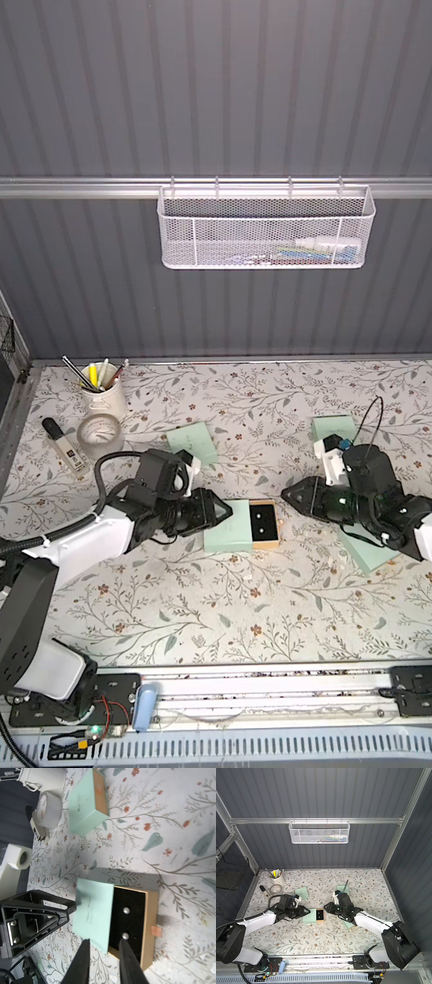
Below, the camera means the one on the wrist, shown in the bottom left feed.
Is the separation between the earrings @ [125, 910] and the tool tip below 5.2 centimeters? no
